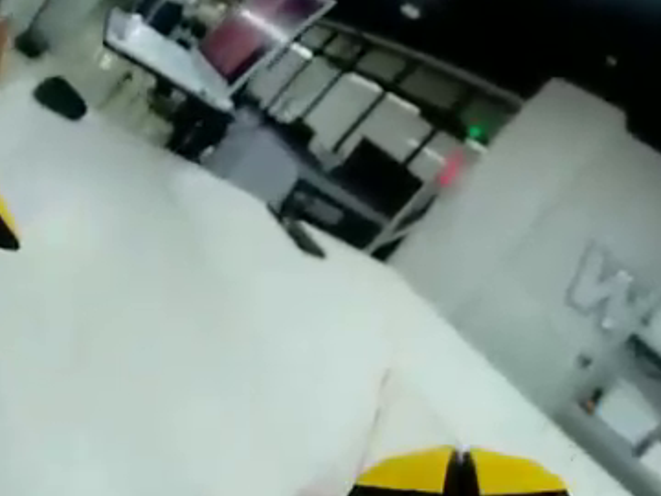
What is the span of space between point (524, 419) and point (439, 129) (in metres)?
3.670

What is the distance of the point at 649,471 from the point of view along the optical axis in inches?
53.60

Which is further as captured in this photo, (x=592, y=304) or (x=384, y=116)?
(x=384, y=116)

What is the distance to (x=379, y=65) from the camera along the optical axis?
469.1 centimetres

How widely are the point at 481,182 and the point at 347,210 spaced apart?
106.6cm

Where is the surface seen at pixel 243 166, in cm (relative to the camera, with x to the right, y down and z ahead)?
(-63.0, -55.9, 264.7)

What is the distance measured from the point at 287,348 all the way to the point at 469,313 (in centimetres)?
253.3

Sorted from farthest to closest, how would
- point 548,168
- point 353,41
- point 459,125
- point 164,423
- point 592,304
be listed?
point 353,41, point 459,125, point 548,168, point 592,304, point 164,423

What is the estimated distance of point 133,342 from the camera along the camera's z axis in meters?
0.265

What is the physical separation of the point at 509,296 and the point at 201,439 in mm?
2704

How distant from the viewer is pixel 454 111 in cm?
385.3

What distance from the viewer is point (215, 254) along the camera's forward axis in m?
0.495

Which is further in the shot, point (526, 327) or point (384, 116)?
point (384, 116)

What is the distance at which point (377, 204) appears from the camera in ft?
10.103

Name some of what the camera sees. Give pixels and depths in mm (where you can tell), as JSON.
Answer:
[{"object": "bag", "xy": [384, 397]}, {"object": "monitor", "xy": [270, 33], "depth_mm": 622}]

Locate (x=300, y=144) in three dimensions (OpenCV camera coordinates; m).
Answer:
(-0.249, -0.750, 2.802)

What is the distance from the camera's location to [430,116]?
13.205 feet

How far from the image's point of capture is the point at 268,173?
2466mm
